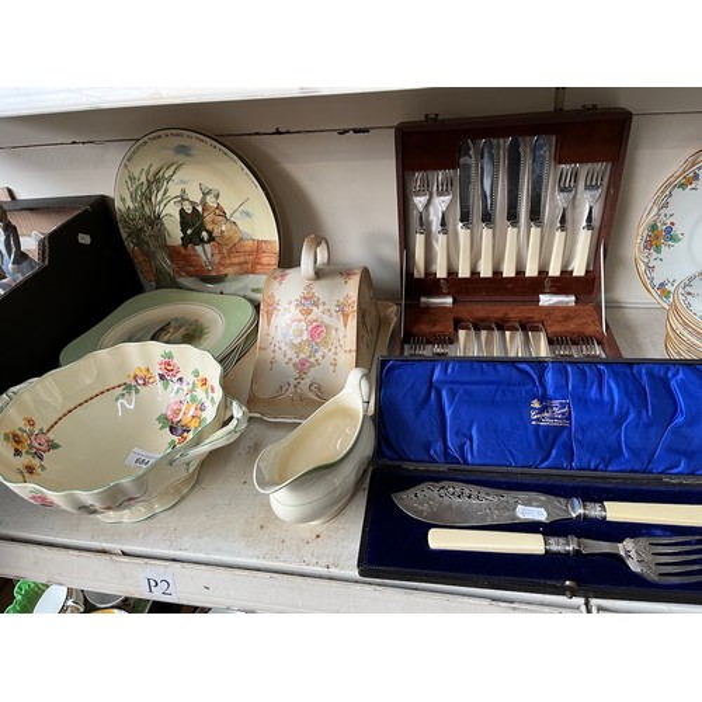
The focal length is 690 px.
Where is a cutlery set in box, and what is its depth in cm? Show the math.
Location: (508, 221)
Edge pixels: (405, 341), (615, 108)
Span in pixels = √((615 - 405)² + (341 - 108)²) = 314 px
Actual span ≈ 36.4 cm
Depth = focal length × actual span / span in pixels = 690 × 36.4 / 314 = 80.0 cm
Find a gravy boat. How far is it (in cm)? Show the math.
Location: (320, 457)
Edge pixels: (278, 515), (369, 381)
Span in pixels = √((369 - 278)² + (515 - 381)²) = 162 px
Actual span ≈ 15.7 cm
Depth = focal length × actual span / span in pixels = 690 × 15.7 / 162 = 66.9 cm
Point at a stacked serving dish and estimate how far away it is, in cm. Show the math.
Location: (176, 325)
Edge pixels: (63, 348), (257, 319)
Span in pixels = √((257 - 63)² + (348 - 319)²) = 196 px
Actual span ≈ 25.1 cm
Depth = focal length × actual span / span in pixels = 690 × 25.1 / 196 = 88.4 cm
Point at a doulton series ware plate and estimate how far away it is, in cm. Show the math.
Location: (195, 215)
Edge pixels: (132, 146), (261, 288)
Span in pixels = √((261 - 132)² + (288 - 146)²) = 192 px
Actual span ≈ 24.7 cm
Depth = focal length × actual span / span in pixels = 690 × 24.7 / 192 = 88.8 cm
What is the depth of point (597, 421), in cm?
68.4
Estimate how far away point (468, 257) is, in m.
0.829
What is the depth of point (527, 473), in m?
0.689
